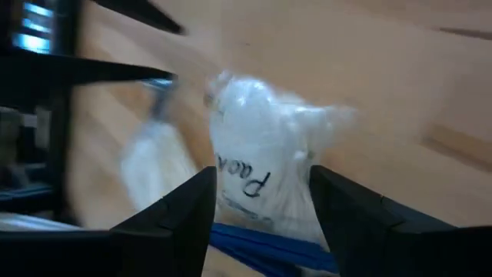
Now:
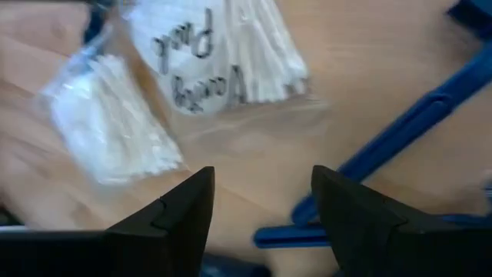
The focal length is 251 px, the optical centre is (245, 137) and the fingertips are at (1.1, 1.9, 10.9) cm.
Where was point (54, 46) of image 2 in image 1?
[133, 104]
